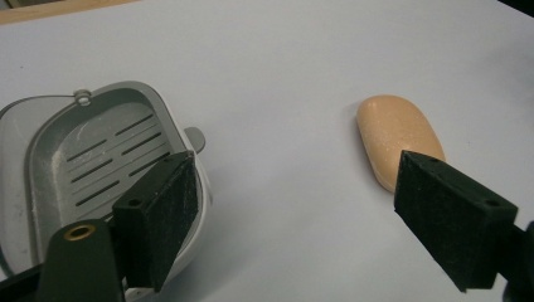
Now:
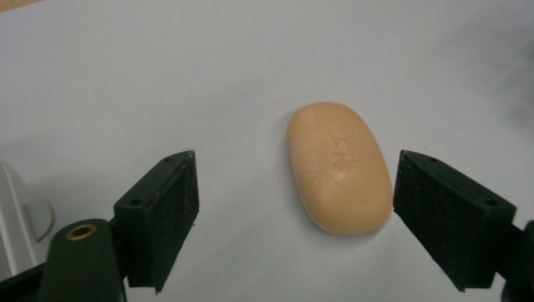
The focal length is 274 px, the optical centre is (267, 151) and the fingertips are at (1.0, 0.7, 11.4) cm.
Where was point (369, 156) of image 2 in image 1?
[428, 135]
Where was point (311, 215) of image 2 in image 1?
[381, 175]
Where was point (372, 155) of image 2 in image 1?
[430, 135]
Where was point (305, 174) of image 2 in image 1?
[377, 143]
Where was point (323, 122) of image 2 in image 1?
[389, 108]
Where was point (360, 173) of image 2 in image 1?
[422, 145]
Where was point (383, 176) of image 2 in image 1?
[439, 151]
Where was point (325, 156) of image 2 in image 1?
[394, 131]
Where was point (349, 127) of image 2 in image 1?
[409, 114]
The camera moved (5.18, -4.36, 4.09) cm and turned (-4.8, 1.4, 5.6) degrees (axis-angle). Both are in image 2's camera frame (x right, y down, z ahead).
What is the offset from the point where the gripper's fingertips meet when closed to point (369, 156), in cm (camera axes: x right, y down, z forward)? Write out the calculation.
In image 1: (428, 135)
Lens distortion: small
Without the rotation = (428, 135) rotated by (4.8, -1.4, -5.6) degrees = (417, 97)
Shift in y = 97 - 156 = -59 px
Pixels from centre = 97 - 151 = -54 px
Depth = (focal length * move down - pixels from centre * move ahead) / shift = (274 * (-4.36) - (-54) * 4.09) / (-59) = (-1194.64 - (-220.86)) / (-59) = -973.78 / (-59) = 16.5 cm
Right of the camera = (x - centre x) * depth / focal length = (369 - 267) * 16.5 / 274 = 6.1 cm
Down from the camera = (y - centre y) * depth / focal length = (156 - 151) * 16.5 / 274 = 0.3 cm
Offset = (right, down, depth) - fingertips = (6.1, 0.3, 16.5) - (1.0, 0.7, 11.4) = (5.1, -0.4, 5.1) cm
Is that point where the fingertips would close? no
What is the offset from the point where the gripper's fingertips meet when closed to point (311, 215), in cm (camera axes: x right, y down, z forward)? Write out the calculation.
In image 1: (381, 175)
Lens distortion: small
Without the rotation = (381, 175) rotated by (4.8, -1.4, -5.6) degrees = (374, 141)
Shift in y = 141 - 215 = -74 px
Pixels from centre = 141 - 151 = -10 px
Depth = (focal length * move down - pixels from centre * move ahead) / shift = (274 * (-4.36) - (-10) * 4.09) / (-74) = (-1194.64 - (-40.9)) / (-74) = -1153.74 / (-74) = 15.6 cm
Right of the camera = (x - centre x) * depth / focal length = (311 - 267) * 15.6 / 274 = 2.5 cm
Down from the camera = (y - centre y) * depth / focal length = (215 - 151) * 15.6 / 274 = 3.6 cm
Offset = (right, down, depth) - fingertips = (2.5, 3.6, 15.6) - (1.0, 0.7, 11.4) = (1.5, 2.9, 4.2) cm
Is that point where the fingertips would close? no
